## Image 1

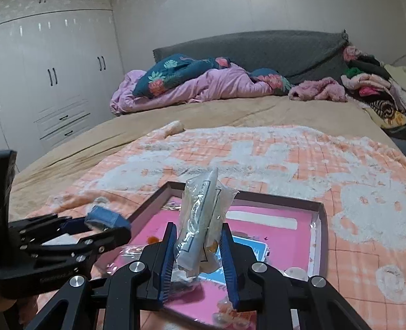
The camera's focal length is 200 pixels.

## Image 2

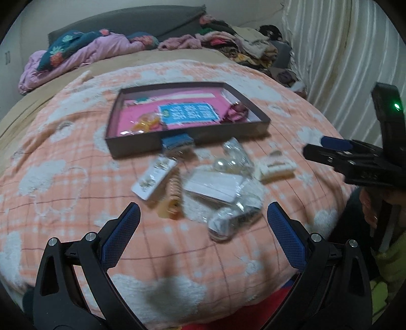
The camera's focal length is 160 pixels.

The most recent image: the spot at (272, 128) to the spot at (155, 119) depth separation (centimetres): 5
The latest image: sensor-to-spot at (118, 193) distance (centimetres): 19
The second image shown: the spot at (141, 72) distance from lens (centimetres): 56
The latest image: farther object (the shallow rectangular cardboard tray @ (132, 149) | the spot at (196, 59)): spot at (196, 59)
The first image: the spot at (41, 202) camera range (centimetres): 49
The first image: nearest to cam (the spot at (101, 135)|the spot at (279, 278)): spot at (279, 278)
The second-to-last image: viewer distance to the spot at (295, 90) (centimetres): 118
